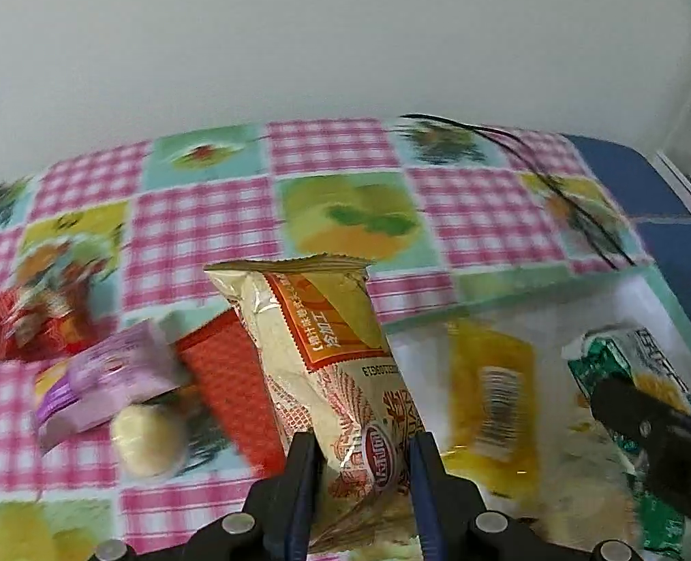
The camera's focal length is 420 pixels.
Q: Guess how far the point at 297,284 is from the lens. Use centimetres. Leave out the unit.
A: 12.1
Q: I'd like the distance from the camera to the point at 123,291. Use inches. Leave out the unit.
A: 11.0
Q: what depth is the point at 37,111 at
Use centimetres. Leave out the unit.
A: 32.5
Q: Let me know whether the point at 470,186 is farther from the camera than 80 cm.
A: no
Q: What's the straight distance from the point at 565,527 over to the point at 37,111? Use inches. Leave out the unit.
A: 22.0
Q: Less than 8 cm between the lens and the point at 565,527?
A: no
